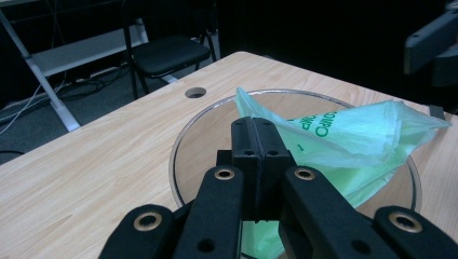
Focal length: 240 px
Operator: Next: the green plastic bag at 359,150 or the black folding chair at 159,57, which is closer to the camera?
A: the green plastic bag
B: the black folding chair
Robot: A: the green plastic bag
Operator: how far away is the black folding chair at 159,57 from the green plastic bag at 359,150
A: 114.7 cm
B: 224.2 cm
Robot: A: 114.7 cm
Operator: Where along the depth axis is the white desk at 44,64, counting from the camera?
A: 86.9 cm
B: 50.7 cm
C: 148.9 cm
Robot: C: 148.9 cm
